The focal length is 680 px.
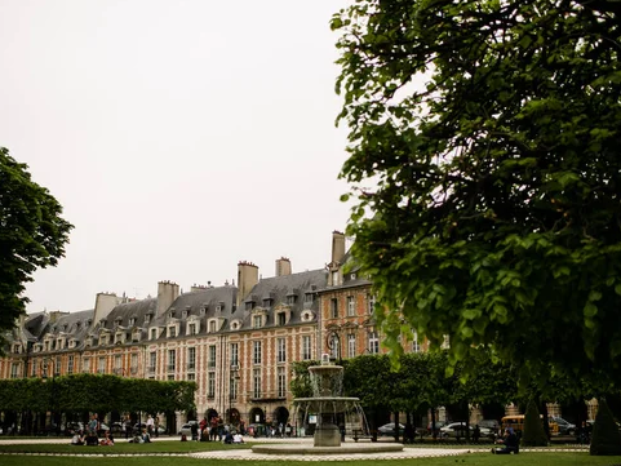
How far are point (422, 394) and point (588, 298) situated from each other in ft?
123

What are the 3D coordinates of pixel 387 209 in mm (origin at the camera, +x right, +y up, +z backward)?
(880, 264, -7734)

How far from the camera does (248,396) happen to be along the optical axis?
63.6 meters

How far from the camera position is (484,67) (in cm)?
838

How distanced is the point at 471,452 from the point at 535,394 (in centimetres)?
921

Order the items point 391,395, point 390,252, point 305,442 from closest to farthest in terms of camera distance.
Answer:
point 390,252, point 305,442, point 391,395

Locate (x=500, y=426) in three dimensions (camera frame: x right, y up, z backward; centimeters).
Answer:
(1278, -1304, -4610)

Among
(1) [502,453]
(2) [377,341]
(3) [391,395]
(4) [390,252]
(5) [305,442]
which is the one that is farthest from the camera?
(2) [377,341]

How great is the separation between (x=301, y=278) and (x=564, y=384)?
3287cm

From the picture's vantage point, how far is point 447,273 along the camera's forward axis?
6.58 m

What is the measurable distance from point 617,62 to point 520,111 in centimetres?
155

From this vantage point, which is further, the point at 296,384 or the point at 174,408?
the point at 174,408

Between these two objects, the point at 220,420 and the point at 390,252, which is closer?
the point at 390,252

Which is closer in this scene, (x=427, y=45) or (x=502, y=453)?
(x=427, y=45)

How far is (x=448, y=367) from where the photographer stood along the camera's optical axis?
7.79 metres

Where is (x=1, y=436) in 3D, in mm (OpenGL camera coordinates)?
(-22400, -14806, -49589)

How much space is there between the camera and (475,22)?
8306mm

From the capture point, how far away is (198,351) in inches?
2715

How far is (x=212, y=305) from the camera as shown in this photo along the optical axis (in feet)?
233

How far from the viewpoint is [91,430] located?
3552 cm

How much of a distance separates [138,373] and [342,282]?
28507mm

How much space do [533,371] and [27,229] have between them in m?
22.0

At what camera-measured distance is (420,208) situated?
25.8 ft
